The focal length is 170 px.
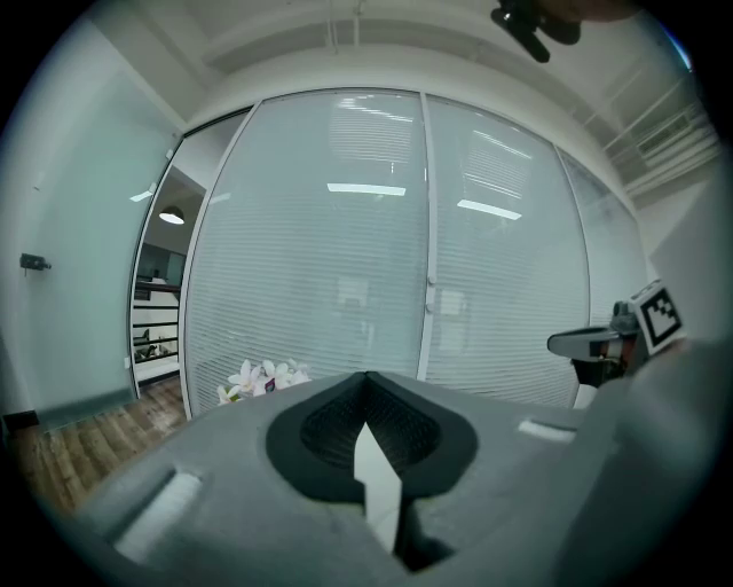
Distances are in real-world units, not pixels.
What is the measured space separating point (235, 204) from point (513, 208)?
4.301ft

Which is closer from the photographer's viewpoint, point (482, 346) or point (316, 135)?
point (482, 346)

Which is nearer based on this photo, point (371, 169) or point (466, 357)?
point (466, 357)

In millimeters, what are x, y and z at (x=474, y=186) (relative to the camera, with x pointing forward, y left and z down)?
(633, -488, -467)

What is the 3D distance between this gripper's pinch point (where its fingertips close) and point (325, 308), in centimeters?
52.1

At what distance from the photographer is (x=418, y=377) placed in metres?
0.56

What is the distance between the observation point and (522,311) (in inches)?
23.14

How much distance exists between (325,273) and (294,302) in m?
0.16

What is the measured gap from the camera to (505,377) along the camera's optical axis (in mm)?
566

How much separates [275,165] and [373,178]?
480mm

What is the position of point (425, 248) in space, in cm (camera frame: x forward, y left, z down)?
(62.1, -22.3, -15.8)

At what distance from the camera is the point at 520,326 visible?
0.58 m

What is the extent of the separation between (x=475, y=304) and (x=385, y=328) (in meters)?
0.36

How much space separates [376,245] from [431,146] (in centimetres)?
58.9

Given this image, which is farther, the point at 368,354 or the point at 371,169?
the point at 371,169

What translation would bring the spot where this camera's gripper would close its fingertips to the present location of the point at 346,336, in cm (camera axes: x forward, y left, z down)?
(49.0, 7.8, 11.2)

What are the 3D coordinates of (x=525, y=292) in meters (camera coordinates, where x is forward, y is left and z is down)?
(0.593, -0.689, 0.012)

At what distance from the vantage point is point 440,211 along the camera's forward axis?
62.5cm

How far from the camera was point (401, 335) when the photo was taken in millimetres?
598

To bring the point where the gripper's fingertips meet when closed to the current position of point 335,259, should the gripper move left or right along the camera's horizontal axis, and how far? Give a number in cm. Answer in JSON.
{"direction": "left", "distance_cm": 12.2}

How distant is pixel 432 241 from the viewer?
60.2cm

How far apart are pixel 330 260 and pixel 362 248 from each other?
0.416 feet

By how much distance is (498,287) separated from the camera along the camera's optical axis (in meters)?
0.60

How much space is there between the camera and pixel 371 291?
0.61m

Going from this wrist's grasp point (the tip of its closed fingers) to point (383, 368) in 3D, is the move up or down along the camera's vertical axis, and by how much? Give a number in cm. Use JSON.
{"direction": "down", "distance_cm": 23.0}
